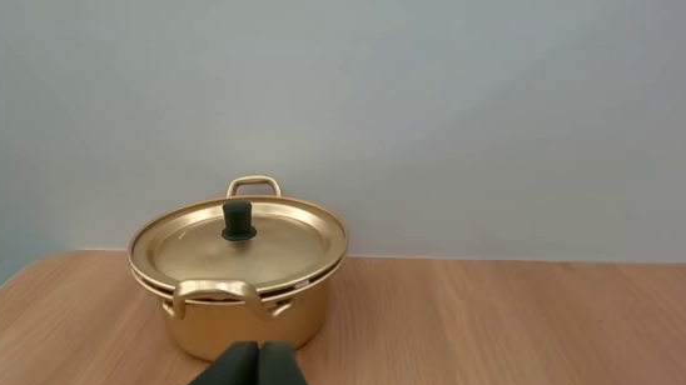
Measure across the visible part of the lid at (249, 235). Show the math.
Physical span ≈ 16.4 cm
Edges: (137, 235), (346, 235)
Apparent span = 346 - 137 = 209 px
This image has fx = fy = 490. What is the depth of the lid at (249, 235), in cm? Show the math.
Distance = focal length × physical span / apparent span = 490 × 16.4 / 209 = 38.4 cm
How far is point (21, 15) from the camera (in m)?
0.43
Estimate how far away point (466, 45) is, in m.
0.41
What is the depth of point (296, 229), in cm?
39.6
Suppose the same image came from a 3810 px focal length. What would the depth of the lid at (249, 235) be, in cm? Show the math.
Distance = focal length × physical span / apparent span = 3810 × 16.4 / 209 = 299.0 cm
